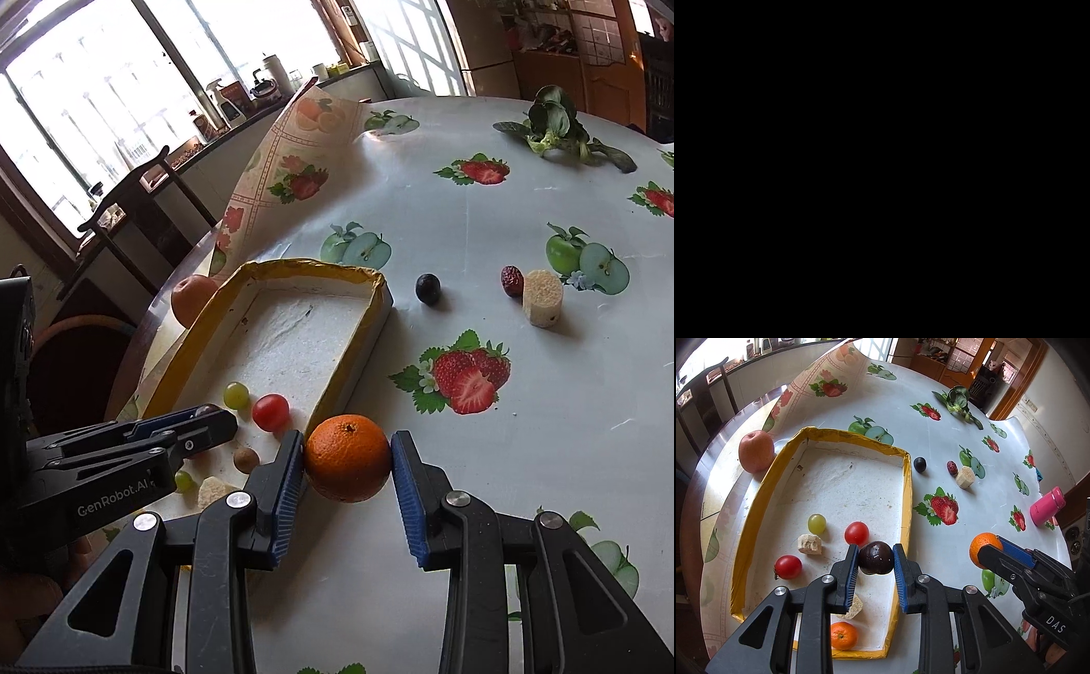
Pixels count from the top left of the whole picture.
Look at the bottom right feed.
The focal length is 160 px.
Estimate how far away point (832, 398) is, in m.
0.296
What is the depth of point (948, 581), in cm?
20.1
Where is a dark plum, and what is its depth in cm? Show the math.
Pixel: (876, 557)
Endpoints: (876, 541), (876, 574)
Apparent span = 574 - 541 = 33 px
Physical span ≈ 2.4 cm
Distance = focal length * physical span / apparent span = 160 * 2.4 / 33 = 11.6 cm
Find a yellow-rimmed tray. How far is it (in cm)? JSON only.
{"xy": [907, 482], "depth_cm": 22.5}
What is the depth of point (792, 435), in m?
0.260
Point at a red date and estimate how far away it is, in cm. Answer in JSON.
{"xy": [951, 467], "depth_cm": 28.9}
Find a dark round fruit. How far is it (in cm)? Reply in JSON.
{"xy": [919, 464], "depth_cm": 27.0}
